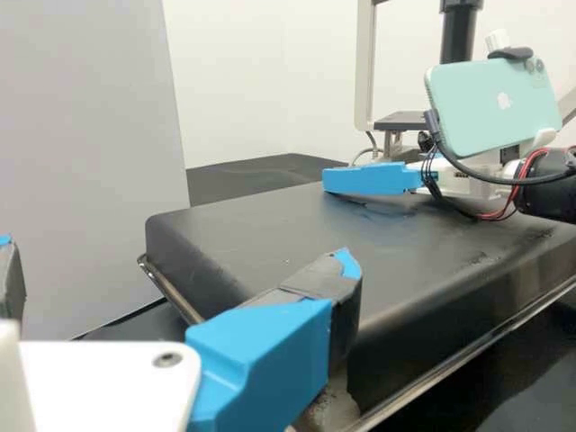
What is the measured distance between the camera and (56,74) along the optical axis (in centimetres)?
35.7

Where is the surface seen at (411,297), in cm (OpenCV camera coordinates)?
(6.6, 4.2, 21.1)

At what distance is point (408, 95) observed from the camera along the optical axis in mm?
1082

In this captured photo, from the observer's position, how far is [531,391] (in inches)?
12.06

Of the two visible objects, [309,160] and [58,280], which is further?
[309,160]

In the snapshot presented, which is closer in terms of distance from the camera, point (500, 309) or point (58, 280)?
point (500, 309)

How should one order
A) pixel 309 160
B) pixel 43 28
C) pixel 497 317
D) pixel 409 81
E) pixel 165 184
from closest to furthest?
pixel 497 317 < pixel 43 28 < pixel 165 184 < pixel 409 81 < pixel 309 160

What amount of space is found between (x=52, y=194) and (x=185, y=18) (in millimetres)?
982

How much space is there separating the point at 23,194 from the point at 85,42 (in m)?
0.15

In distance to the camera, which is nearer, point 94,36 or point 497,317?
point 497,317

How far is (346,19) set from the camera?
1.18 meters

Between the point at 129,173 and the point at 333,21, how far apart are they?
1005mm

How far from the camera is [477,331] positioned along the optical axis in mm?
238

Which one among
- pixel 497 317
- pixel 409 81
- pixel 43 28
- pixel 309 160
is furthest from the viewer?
pixel 309 160

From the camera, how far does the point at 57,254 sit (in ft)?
1.29

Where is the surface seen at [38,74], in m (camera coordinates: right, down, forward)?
(-0.211, -0.122, 0.348)

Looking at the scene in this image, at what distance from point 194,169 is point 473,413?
3.667 feet

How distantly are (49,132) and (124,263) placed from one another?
0.15 m

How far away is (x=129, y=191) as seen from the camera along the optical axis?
1.393 feet

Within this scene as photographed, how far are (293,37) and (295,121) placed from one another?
27.1 cm

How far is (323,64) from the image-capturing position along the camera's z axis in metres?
1.28

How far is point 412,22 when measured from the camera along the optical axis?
1027 mm

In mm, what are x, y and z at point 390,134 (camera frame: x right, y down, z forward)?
(166, -133, 645)
